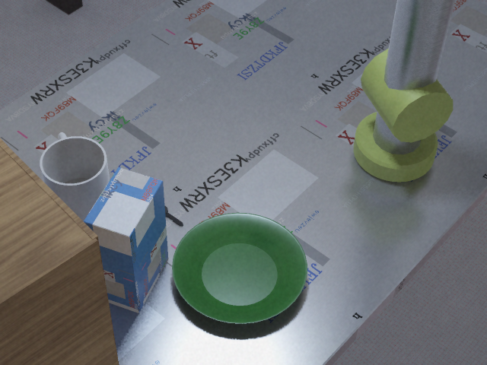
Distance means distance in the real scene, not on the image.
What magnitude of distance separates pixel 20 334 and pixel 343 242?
552 millimetres

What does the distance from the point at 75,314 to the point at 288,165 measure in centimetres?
55.2

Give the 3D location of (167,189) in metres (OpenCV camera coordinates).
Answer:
(-0.109, 0.010, 1.298)

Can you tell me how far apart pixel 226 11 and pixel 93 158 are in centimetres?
43.0

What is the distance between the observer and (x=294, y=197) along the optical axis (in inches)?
50.94

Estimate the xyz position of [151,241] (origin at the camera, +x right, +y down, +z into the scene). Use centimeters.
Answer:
(-11.3, 7.3, 112.5)

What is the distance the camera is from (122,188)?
108.6cm

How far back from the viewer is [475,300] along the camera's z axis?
2.00 meters

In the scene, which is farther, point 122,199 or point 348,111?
point 348,111

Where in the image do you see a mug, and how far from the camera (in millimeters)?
(75, 168), 1287 millimeters

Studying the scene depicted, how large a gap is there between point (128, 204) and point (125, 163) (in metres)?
0.27

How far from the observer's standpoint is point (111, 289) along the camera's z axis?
114.4 cm

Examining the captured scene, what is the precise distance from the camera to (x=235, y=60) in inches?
58.24

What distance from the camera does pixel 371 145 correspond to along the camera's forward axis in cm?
131.5

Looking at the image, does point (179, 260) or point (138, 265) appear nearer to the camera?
point (138, 265)

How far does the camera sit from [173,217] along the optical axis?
1.26 metres

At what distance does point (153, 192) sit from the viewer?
108.3 centimetres
